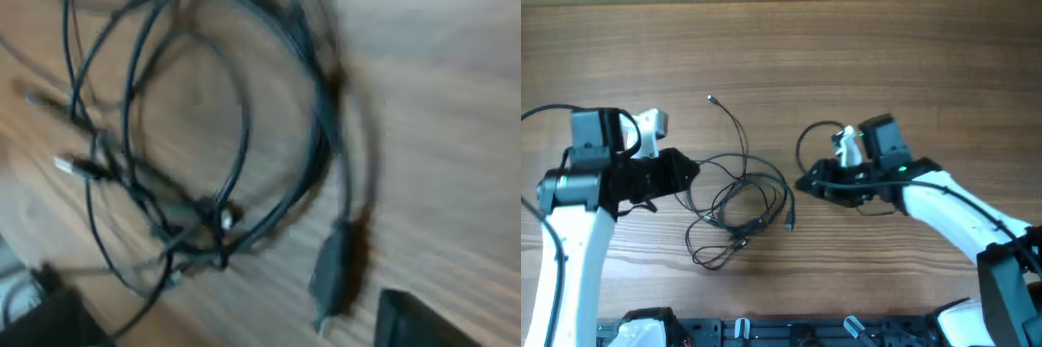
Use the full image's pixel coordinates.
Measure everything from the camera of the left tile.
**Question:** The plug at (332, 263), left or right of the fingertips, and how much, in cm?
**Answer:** Right 3 centimetres

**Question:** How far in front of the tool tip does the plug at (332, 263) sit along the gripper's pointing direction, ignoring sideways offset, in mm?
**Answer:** Approximately 65 millimetres

